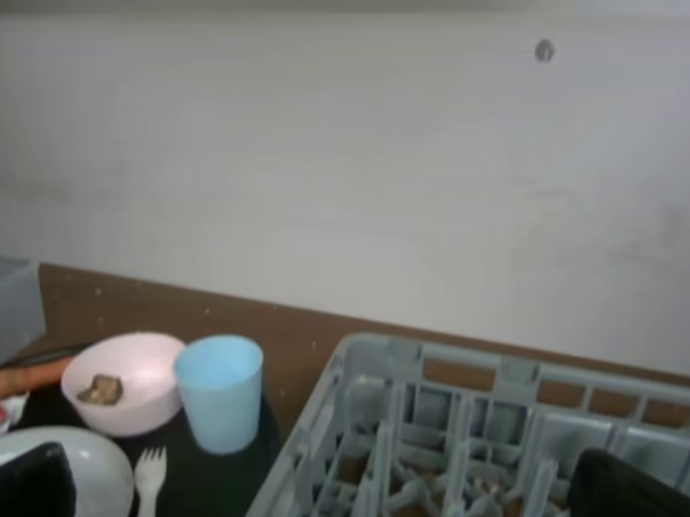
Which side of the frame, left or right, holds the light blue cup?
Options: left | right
left

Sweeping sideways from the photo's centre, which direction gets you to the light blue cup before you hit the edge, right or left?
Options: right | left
left

